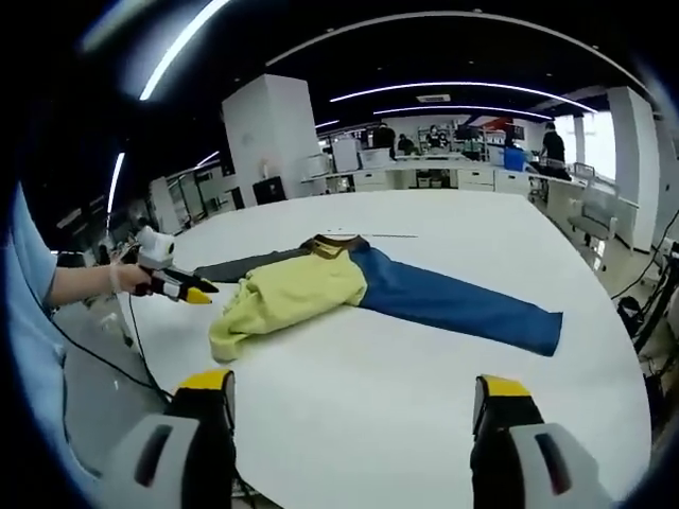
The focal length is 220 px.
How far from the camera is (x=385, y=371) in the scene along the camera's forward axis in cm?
23.5

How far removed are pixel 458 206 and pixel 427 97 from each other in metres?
6.148

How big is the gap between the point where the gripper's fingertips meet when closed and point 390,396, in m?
0.111

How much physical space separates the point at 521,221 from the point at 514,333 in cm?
50.9

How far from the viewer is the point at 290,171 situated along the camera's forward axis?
273.5cm

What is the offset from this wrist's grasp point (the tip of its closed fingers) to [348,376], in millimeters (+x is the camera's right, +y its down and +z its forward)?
(-14, 65, 110)

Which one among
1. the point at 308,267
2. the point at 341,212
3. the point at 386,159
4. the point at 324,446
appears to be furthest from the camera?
the point at 386,159

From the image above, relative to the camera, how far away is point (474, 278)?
1.146ft

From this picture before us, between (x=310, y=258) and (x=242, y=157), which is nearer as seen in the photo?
(x=310, y=258)

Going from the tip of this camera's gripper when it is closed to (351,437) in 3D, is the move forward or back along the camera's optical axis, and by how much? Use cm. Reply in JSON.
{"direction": "forward", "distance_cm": 4.4}

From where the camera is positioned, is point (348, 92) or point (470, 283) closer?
point (470, 283)

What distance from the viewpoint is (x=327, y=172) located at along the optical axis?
2.621 m

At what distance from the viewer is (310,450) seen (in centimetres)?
16.2

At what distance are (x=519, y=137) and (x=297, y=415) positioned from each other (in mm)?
5731

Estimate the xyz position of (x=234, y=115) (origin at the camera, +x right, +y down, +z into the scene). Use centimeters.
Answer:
(-174.5, -236.8, 240.4)

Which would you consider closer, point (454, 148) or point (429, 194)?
point (429, 194)

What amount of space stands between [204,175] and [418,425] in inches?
272.15

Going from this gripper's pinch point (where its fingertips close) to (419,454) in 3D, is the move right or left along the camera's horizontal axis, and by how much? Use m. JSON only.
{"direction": "right", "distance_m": 0.049}

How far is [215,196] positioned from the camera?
16.858 ft

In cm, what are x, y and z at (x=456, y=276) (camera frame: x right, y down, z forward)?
(18.7, 0.7, 36.6)

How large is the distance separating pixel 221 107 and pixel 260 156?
5.030ft

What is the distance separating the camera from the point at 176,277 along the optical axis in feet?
1.115

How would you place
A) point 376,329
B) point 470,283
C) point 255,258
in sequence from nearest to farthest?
point 376,329 < point 470,283 < point 255,258

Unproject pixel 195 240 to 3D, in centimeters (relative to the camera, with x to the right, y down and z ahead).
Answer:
(-89.6, -18.6, 105.7)

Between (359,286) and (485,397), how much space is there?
28.9 cm

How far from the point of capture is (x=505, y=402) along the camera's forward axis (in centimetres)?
6.6

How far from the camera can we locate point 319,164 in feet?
8.310
